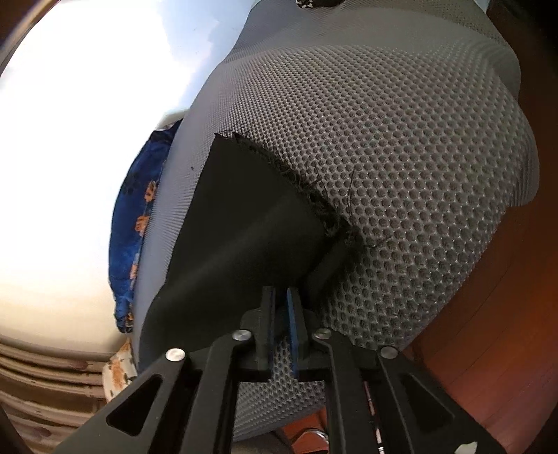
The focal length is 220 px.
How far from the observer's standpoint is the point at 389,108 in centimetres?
10.7

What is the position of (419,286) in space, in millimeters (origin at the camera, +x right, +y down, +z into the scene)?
(69, 25, 86)

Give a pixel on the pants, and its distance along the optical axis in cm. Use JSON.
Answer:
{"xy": [244, 224], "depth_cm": 17.1}

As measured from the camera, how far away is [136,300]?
603 millimetres

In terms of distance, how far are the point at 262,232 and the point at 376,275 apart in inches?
3.26

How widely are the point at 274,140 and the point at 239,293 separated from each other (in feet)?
0.43

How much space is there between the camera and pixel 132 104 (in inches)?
15.69

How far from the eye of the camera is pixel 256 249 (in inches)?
6.03

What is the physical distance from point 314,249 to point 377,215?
1.64 inches

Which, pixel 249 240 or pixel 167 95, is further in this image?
pixel 167 95

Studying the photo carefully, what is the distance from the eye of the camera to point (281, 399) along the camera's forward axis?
0.13m

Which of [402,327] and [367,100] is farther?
[367,100]

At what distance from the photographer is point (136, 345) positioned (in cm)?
64.9

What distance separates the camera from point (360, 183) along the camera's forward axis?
11.8 cm

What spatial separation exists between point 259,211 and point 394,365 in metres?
0.13

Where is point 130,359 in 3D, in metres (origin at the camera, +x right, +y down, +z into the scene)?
(-0.688, 0.586, 0.707)

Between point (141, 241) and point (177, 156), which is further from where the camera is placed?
point (141, 241)

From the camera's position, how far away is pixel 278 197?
150 mm
